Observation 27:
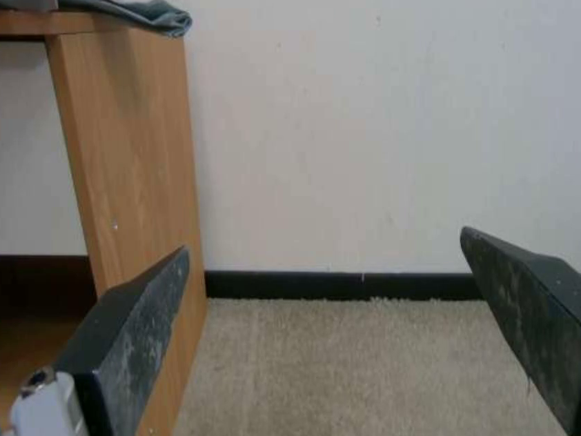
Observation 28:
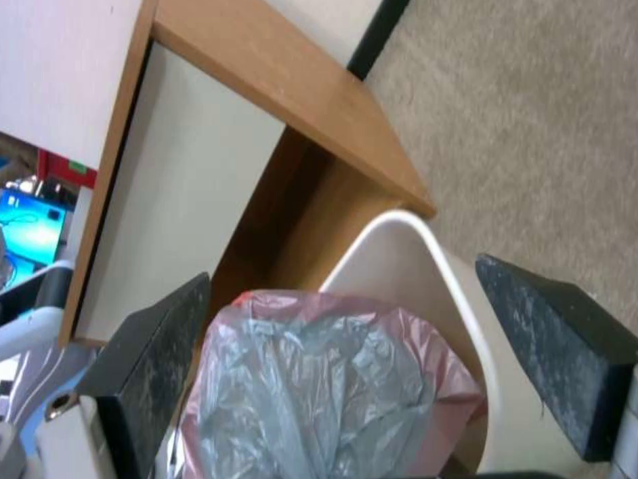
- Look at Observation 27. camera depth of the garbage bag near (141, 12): 31.8 centimetres.
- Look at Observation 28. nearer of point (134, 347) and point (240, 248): Point (134, 347).
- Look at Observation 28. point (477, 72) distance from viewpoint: 54.3 centimetres.
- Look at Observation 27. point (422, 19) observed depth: 58.2 centimetres.
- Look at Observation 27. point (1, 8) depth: 25.4 centimetres.
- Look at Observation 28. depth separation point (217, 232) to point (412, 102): 19.0 centimetres.
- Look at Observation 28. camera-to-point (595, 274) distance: 36.4 centimetres.
